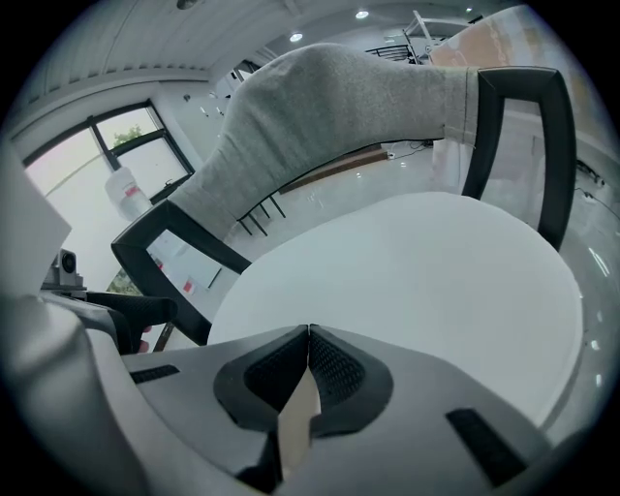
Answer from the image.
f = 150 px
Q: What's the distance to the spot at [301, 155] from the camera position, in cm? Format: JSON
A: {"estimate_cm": 26.8}
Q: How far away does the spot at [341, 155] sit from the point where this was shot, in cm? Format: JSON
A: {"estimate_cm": 26.9}
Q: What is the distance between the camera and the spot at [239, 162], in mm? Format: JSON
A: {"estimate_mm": 241}
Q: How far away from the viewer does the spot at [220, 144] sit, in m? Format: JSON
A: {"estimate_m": 0.218}
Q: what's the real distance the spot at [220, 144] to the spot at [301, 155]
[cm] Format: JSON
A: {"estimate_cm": 16.3}
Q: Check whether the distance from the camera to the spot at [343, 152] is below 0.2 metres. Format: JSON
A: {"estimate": false}
